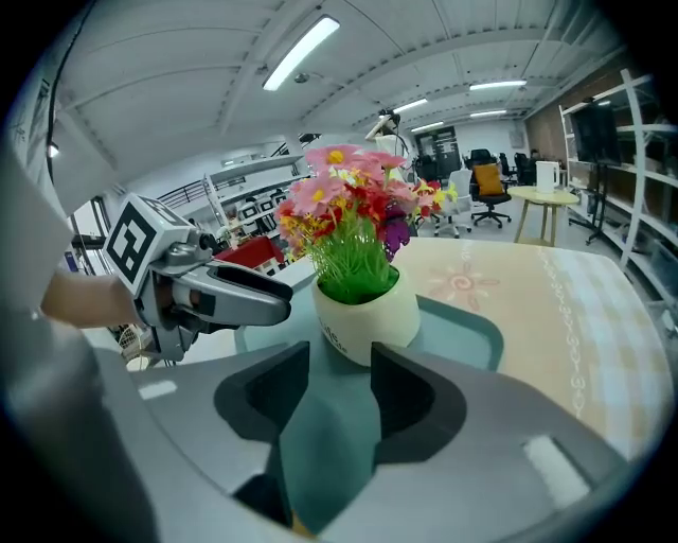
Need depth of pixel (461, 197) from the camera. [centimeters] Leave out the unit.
166.7
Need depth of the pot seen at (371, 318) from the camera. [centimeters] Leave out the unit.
12.9
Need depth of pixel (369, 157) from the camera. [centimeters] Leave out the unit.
8.6
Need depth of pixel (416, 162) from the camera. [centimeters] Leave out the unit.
144.8
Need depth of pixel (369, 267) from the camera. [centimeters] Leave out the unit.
13.0
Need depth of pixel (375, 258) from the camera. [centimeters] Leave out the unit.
12.7
